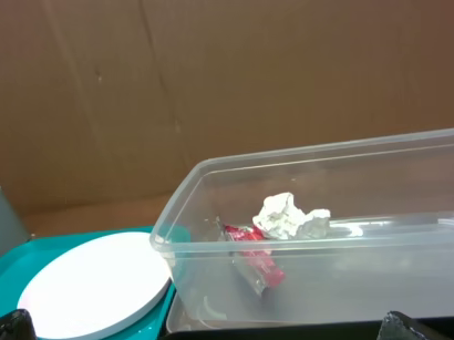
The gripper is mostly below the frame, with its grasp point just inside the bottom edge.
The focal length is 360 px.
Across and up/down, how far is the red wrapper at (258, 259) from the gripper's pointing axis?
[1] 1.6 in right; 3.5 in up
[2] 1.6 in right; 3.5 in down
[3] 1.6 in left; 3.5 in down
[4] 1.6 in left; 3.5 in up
2
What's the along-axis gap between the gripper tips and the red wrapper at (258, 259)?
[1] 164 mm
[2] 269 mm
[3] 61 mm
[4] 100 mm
1
